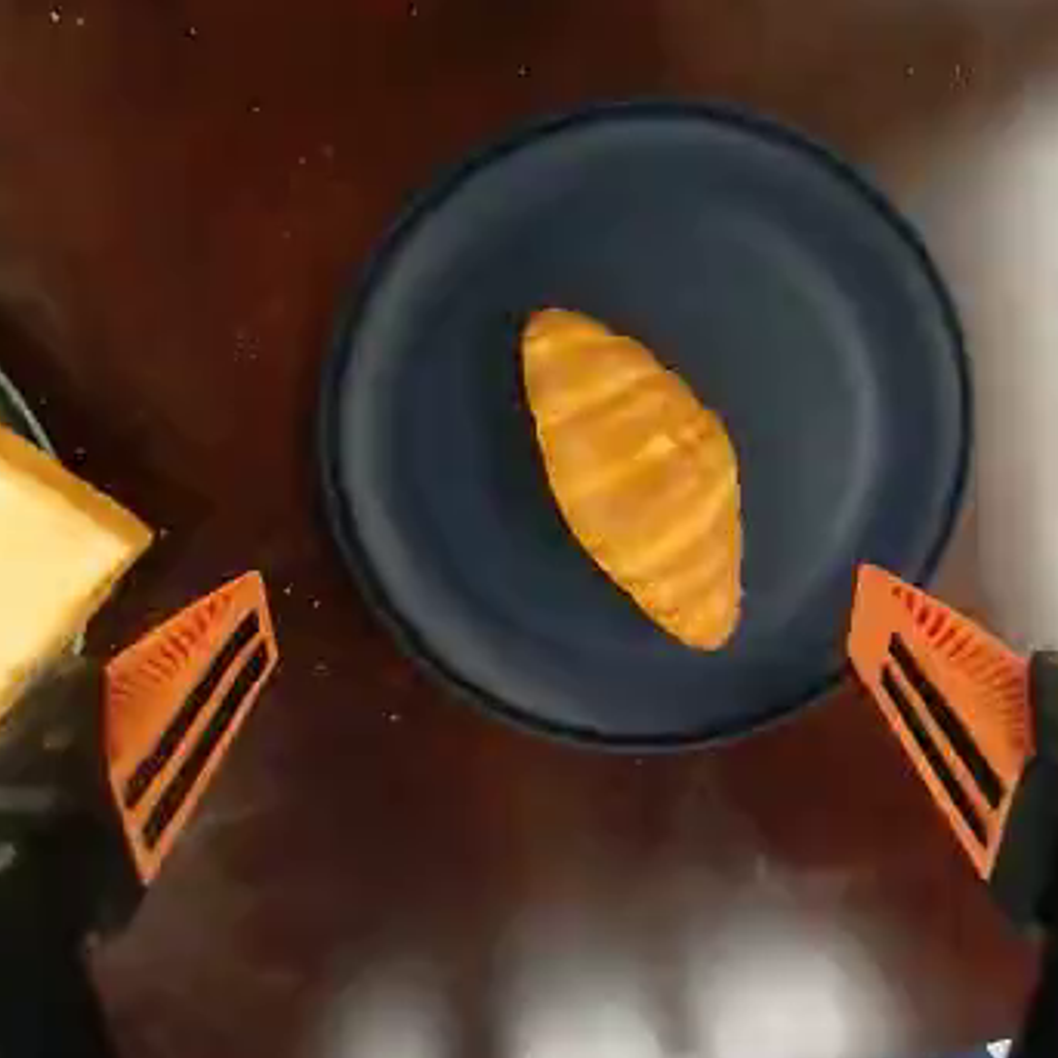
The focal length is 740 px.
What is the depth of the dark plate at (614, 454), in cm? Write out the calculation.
Real size ≈ 25.6 cm
Endpoints: (433, 667), (853, 174)
Size in pixels = sqrt((853 - 433)^2 + (667 - 174)^2) = 648 px
Distance = focal length * real size / size in pixels = 740 * 25.6 / 648 = 29.2 cm
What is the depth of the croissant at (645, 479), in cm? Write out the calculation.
Real size ≈ 11.7 cm
Endpoints: (522, 356), (738, 572)
Size in pixels = sqrt((738 - 522)^2 + (572 - 356)^2) = 305 px
Distance = focal length * real size / size in pixels = 740 * 11.7 / 305 = 28.4 cm
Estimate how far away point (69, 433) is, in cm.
29.5
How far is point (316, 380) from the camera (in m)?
0.297
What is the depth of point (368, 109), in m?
0.284
